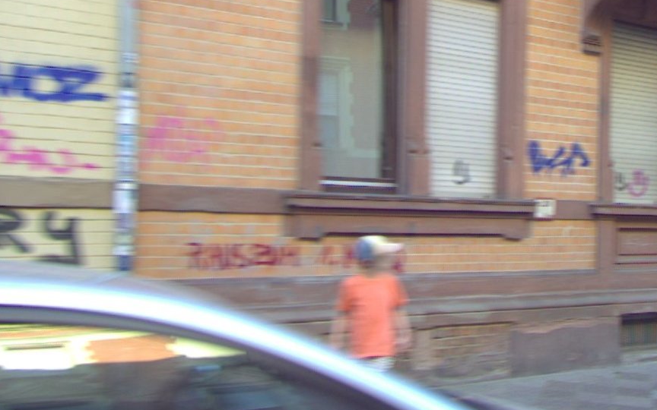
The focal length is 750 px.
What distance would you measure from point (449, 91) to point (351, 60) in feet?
3.08

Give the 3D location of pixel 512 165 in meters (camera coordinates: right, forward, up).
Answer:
(1.70, 6.73, 0.36)

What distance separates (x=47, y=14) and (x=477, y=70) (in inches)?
139

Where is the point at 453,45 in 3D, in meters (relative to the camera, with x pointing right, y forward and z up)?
(1.14, 6.69, 1.39)

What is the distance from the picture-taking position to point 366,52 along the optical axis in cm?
697

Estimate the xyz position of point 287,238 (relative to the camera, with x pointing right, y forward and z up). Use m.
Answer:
(-0.31, 5.94, -0.25)

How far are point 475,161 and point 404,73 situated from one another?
107cm

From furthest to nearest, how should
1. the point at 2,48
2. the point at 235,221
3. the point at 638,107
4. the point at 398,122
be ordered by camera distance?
the point at 638,107, the point at 398,122, the point at 235,221, the point at 2,48

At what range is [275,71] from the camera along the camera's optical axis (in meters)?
5.90

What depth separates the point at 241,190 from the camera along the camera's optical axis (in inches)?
229

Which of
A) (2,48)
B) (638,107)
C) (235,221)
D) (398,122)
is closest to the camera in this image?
(2,48)

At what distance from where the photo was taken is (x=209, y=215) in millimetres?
5723

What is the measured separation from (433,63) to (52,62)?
3055 millimetres

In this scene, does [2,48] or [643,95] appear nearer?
[2,48]

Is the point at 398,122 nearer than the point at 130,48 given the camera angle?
No

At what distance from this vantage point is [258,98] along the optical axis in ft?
19.2

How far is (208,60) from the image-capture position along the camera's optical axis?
5725mm

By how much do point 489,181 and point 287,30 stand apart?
2294 mm

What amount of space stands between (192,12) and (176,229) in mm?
1514

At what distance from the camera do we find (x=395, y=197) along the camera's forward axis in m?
6.19

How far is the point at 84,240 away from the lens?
5430 mm

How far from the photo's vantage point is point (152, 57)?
18.2ft

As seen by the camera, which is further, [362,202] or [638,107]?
[638,107]
